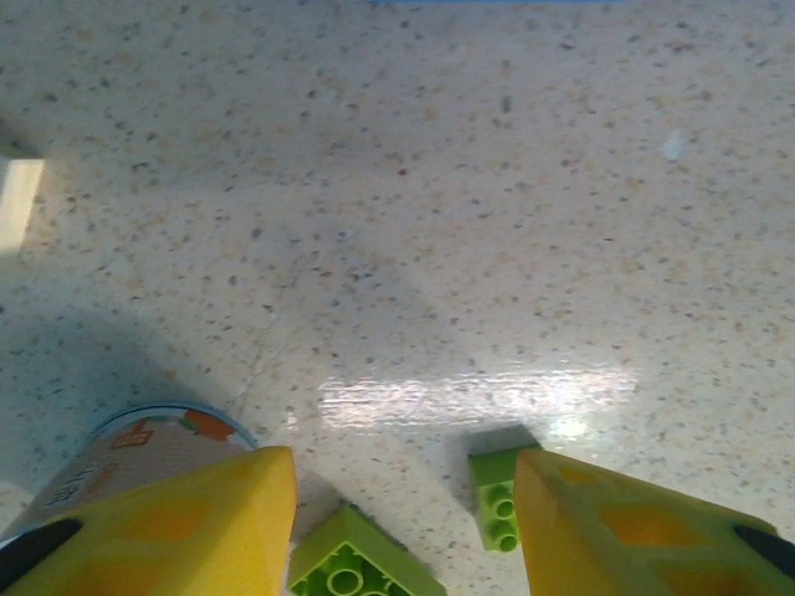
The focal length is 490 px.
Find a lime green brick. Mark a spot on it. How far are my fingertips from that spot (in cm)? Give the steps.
Where the fingertips would meet: at (403, 474), depth ≈ 9.3 cm
Lime green brick: at (492, 471), depth ≈ 18.9 cm
Forward = object depth - fingertip depth = 18.9 - 9.3 = 9.6 cm
Right of the fingertips ≈ 3.6 cm
Down from the fingertips ≈ 3.4 cm
Straight-line distance = sqrt(forward^2 + right^2 + down^2) = sqrt(9.6^2 + 3.6^2 + 3.4^2) = 10.8 cm
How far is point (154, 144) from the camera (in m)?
0.15
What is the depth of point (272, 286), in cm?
17.1
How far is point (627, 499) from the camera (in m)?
0.07
